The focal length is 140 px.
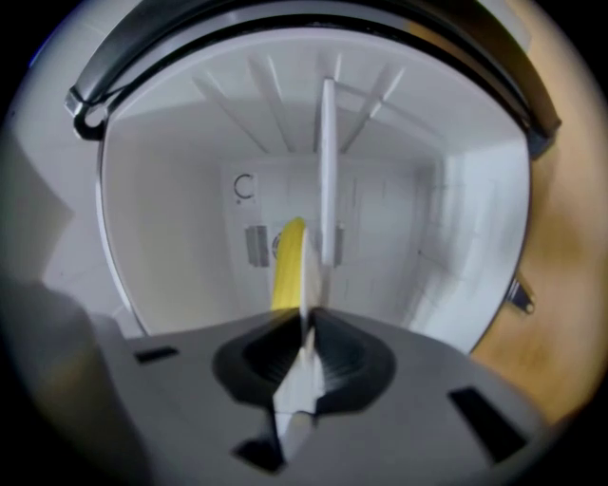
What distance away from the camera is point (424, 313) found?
20.1cm

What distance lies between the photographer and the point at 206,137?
4.81 inches

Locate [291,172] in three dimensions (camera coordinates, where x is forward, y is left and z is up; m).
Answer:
(0.235, 0.025, 0.119)

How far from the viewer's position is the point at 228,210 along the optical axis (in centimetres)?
25.2

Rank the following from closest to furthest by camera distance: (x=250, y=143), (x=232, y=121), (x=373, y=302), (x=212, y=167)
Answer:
1. (x=232, y=121)
2. (x=250, y=143)
3. (x=212, y=167)
4. (x=373, y=302)

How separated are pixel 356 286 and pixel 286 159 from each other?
28.6 cm

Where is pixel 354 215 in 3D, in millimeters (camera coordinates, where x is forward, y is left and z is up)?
(253, -90, 45)

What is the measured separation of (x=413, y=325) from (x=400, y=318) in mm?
50

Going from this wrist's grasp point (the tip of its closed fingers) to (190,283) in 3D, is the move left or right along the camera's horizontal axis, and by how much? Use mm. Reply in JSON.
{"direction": "left", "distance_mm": 158}

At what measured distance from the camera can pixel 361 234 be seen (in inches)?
10.31

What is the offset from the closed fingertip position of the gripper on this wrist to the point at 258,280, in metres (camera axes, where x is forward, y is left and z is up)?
(0.186, 0.094, -0.033)

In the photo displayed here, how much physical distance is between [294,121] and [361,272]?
0.279 m

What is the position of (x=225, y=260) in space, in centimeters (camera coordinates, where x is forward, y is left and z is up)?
(26.1, 15.9, -4.0)

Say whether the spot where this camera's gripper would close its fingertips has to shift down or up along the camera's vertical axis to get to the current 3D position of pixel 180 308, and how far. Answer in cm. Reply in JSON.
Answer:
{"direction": "down", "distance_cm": 3.8}

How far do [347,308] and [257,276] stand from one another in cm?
21.6

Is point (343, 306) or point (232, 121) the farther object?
point (343, 306)

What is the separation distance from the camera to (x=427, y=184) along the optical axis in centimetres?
19.8

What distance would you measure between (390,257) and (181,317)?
0.373 metres

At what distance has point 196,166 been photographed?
16.4 centimetres

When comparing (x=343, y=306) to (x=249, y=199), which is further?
(x=343, y=306)

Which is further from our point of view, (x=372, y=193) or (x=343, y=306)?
(x=343, y=306)

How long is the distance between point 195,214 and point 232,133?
0.415 ft

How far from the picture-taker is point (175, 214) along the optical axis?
142mm

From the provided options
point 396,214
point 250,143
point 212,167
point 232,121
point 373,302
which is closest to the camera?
point 232,121

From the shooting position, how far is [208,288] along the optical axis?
0.206 m

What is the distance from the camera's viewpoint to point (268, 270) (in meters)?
0.286

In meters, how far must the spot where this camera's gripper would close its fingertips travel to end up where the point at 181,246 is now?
0.171
